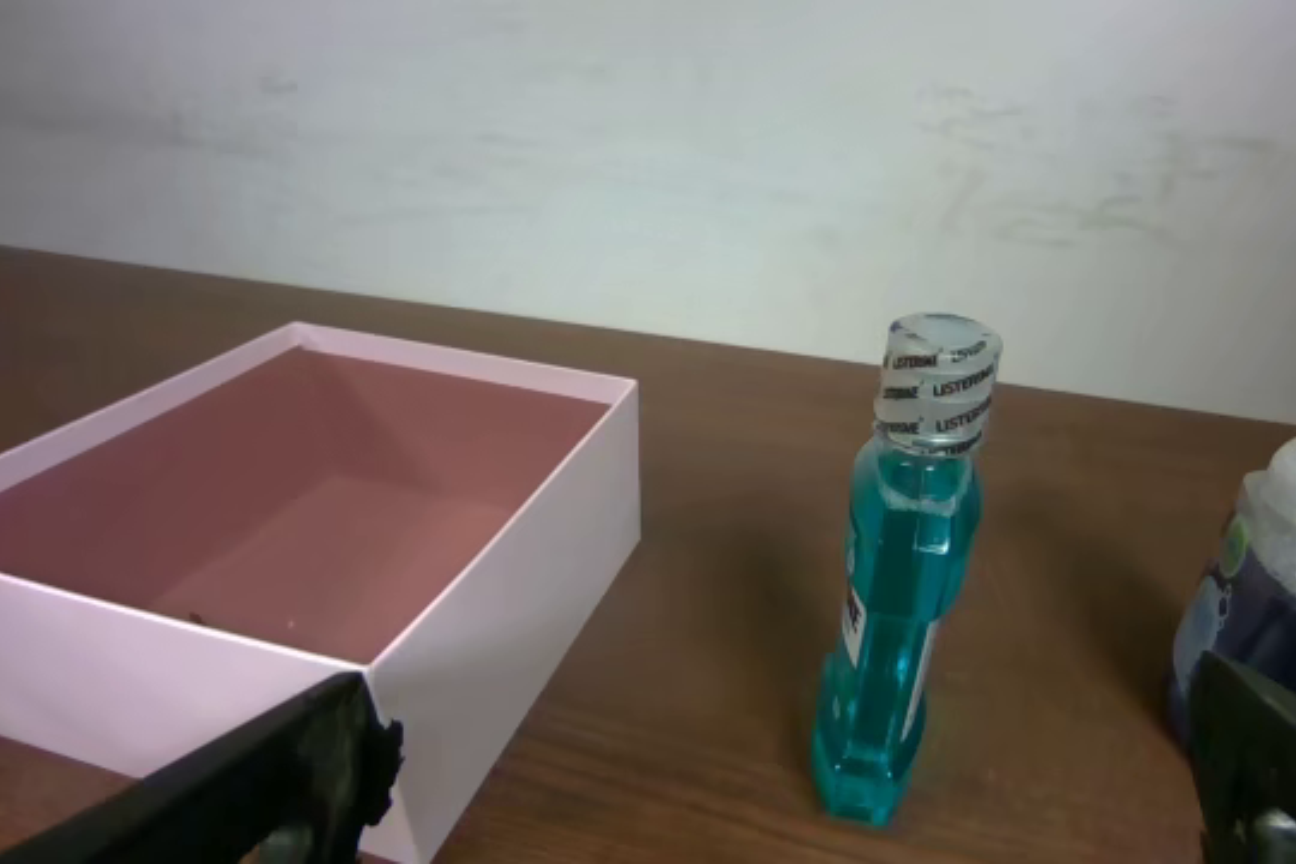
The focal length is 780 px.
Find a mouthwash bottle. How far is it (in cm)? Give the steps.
Position in the image: (915, 495)
Opposite edges: (846, 560), (963, 577)
Apparent size = √((963 − 846)² + (577 − 560)²) = 118 px
Real size ≈ 3.3 cm
Distance from the camera = focal length × real size / apparent size = 780 × 3.3 / 118 = 21.8 cm
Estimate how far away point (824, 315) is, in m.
0.620
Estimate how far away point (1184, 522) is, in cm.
45.9
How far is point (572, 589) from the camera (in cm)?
33.2
